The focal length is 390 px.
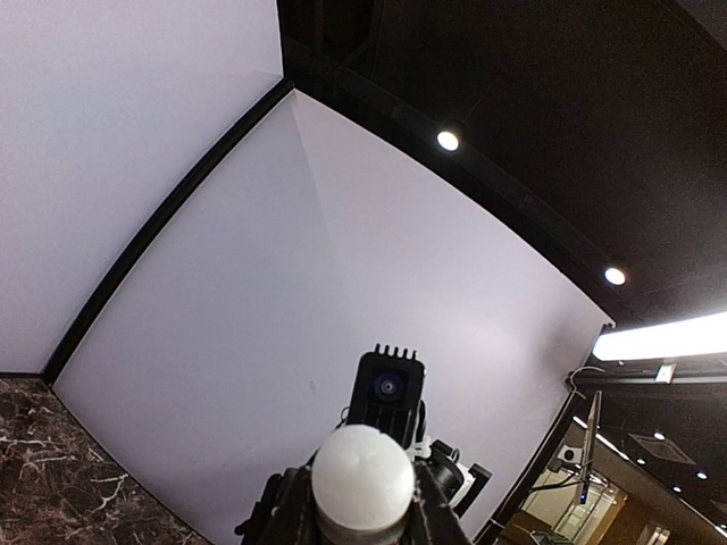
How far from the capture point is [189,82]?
25.35 inches

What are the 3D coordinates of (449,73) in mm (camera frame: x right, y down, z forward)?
(679, -1432, 2477)

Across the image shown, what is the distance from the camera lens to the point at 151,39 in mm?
489

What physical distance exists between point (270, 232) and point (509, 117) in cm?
223.2

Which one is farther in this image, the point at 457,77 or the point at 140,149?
the point at 457,77

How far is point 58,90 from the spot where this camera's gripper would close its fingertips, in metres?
0.61

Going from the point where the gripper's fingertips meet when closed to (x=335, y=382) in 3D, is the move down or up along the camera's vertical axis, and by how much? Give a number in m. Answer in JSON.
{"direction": "down", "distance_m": 0.165}

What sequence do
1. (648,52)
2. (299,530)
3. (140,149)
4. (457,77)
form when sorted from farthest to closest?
(457,77), (648,52), (140,149), (299,530)

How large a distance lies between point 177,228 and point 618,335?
3.161 ft

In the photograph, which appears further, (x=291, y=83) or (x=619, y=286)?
(x=619, y=286)

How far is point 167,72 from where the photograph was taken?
1.883 ft

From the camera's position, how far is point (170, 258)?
818mm

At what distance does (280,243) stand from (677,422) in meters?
4.62

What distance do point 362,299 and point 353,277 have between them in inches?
1.96

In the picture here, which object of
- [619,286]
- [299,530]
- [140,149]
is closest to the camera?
[299,530]

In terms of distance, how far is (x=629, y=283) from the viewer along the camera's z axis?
256.6 centimetres

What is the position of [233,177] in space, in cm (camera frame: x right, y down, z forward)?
(-28.3, -22.7, 87.0)

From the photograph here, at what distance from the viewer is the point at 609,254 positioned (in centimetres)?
256.2

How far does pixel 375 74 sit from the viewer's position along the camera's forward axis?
8.867ft

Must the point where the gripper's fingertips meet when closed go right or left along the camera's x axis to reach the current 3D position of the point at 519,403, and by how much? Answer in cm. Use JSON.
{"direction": "right", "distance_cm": 36.1}

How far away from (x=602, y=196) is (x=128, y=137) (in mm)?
2704

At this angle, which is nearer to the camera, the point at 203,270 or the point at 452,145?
the point at 203,270

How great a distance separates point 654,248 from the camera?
7.111ft

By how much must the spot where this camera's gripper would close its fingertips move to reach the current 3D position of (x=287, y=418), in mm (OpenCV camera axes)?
(-136, 239, 656)

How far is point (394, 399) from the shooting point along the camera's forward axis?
0.20 metres

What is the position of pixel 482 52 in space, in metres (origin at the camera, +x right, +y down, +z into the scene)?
(0.820, -1.415, 2.130)

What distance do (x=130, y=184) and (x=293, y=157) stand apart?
1.253 ft
